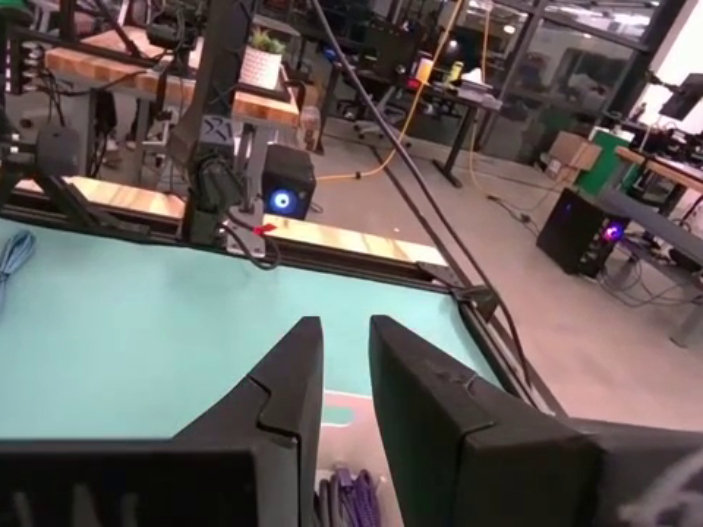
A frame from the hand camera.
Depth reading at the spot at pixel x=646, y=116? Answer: Roughly 4.11 metres.
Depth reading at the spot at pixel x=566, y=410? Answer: Roughly 2.06 metres.
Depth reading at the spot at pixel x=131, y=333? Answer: Roughly 0.44 metres.
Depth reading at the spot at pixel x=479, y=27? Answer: Roughly 4.32 metres.
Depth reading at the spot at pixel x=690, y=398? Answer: Roughly 2.43 metres.
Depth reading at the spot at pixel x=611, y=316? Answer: Roughly 2.96 metres.
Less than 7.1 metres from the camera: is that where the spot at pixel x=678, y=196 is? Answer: Yes.
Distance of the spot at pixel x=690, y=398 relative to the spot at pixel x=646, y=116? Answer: Roughly 2.63 metres.
